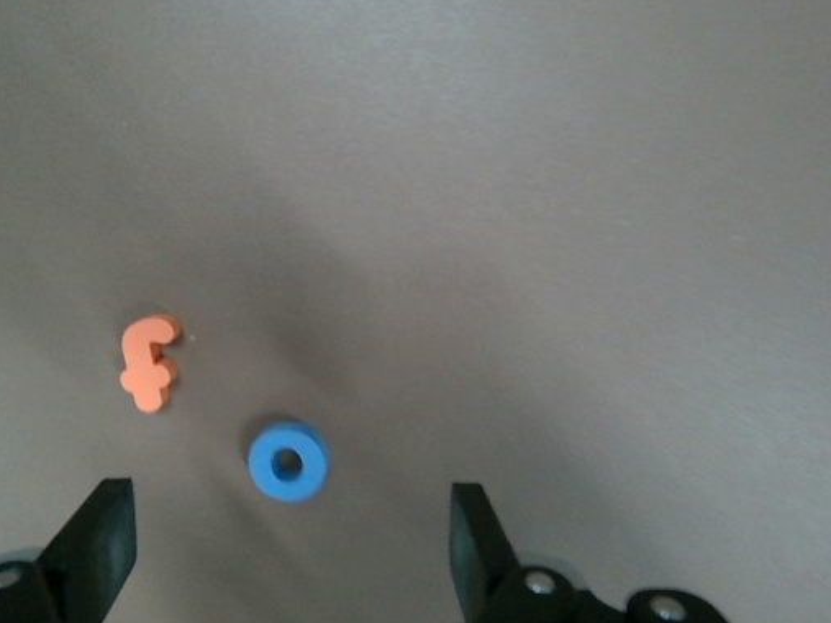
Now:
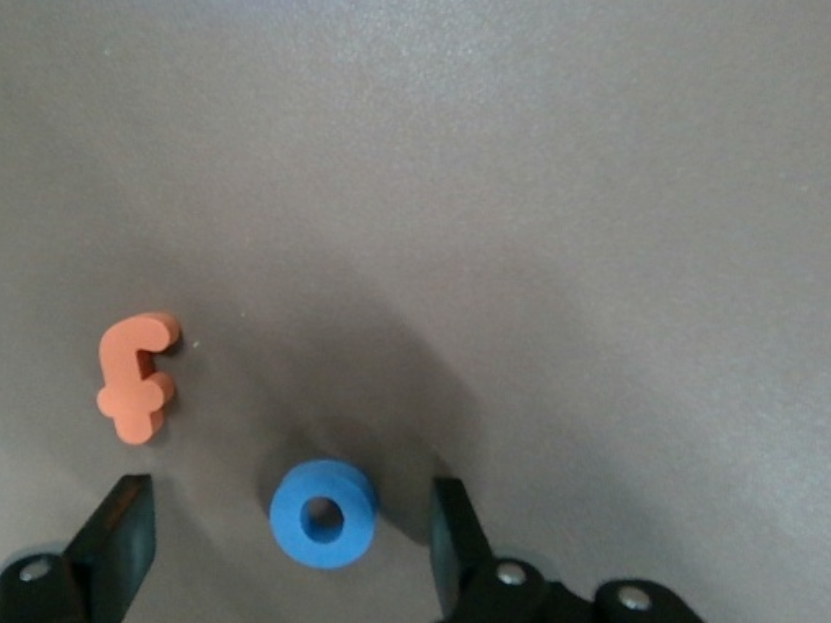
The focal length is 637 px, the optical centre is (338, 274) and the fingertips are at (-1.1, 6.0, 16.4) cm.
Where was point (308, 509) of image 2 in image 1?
[277, 457]
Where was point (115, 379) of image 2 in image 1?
[134, 364]
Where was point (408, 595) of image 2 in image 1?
[354, 524]
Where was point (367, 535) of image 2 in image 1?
[321, 476]
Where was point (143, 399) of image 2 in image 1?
[155, 378]
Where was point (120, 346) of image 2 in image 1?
[137, 340]
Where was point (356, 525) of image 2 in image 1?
[313, 469]
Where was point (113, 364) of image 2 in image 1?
[133, 353]
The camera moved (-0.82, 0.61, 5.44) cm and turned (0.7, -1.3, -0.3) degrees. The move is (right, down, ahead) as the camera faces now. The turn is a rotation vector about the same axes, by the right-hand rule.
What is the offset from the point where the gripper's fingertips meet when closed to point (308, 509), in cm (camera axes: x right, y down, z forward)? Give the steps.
In image 1: (277, 457)
Lens distortion: small
Corrected for the turn = (277, 457) rotated by (-0.7, 1.3, 0.3) degrees = (290, 465)
Shift in y = 465 - 509 = -44 px
Pixels from centre = 465 - 274 = 191 px
Depth = (focal length * move down - pixels from centre * move ahead) / shift = (637 * 0.61 - 191 * 5.44) / (-44) = (388.57 - 1039.04) / (-44) = -650.47 / (-44) = 14.8 cm
Right of the camera = (x - centre x) * depth / focal length = (308 - 338) * 14.8 / 637 = -0.7 cm
Down from the camera = (y - centre y) * depth / focal length = (509 - 274) * 14.8 / 637 = 5.5 cm
From the fingertips = (right, down, depth) - fingertips = (-0.7, 5.5, 14.8) - (-1.1, 6.0, 16.4) = (0.4, -0.5, -1.6) cm
Between the fingers? yes
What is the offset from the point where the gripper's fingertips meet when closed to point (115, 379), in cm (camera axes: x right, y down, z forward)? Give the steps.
In image 1: (134, 364)
Lens distortion: small
Corrected for the turn = (134, 364) rotated by (-0.7, 1.3, 0.3) degrees = (149, 370)
Shift in x = 149 - 115 = 34 px
Pixels from centre = 149 - 338 = -189 px
Depth = (focal length * move right - pixels from centre * move ahead) / shift = (637 * (-0.82) - (-189) * 5.44) / 34 = (-522.34 - (-1028.16)) / 34 = 505.82 / 34 = 14.9 cm
Right of the camera = (x - centre x) * depth / focal length = (115 - 338) * 14.9 / 637 = -5.2 cm
Down from the camera = (y - centre y) * depth / focal length = (379 - 274) * 14.9 / 637 = 2.5 cm
From the fingertips = (right, down, depth) - fingertips = (-5.2, 2.5, 14.9) - (-1.1, 6.0, 16.4) = (-4.1, -3.5, -1.5) cm
Between the fingers? no
